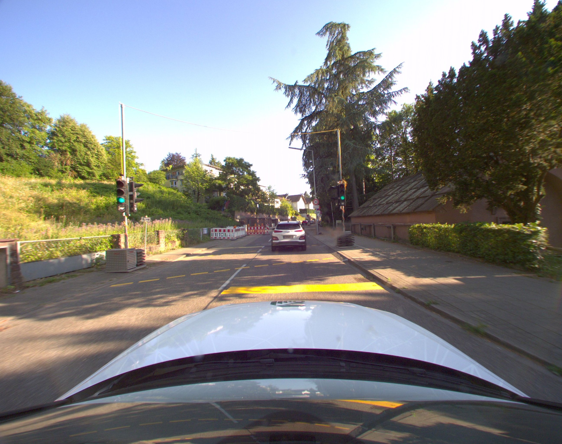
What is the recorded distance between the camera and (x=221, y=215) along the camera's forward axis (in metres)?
34.9

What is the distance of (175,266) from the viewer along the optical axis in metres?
8.37

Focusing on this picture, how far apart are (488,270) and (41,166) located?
58.1 metres

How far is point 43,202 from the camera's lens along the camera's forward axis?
55.2 ft

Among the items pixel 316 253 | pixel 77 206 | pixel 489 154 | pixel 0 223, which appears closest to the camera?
pixel 489 154

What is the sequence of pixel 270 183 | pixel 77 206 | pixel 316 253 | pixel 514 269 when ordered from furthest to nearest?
pixel 270 183 > pixel 77 206 > pixel 316 253 > pixel 514 269

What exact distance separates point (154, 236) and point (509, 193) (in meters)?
15.5

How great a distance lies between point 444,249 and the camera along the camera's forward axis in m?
7.73

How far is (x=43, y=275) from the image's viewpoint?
656 cm

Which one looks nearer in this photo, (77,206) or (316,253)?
(316,253)

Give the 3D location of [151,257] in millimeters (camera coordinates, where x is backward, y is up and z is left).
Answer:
(-10383, -1790, 6587)

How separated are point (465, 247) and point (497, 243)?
122 centimetres

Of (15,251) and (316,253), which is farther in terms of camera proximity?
(316,253)

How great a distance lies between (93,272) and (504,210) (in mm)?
14294

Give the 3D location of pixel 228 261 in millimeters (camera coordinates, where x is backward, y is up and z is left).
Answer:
(-8717, -1664, 2330)

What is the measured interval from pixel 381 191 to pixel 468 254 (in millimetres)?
15801

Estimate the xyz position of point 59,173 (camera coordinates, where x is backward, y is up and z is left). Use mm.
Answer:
(-39372, 8799, 42131)

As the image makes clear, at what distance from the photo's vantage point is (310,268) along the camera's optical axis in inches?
270

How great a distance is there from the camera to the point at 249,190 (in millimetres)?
42737

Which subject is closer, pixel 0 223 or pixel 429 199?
pixel 429 199

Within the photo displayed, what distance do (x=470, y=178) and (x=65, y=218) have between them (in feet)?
83.4

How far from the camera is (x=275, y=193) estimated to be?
2629 inches

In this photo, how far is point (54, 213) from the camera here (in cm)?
1694
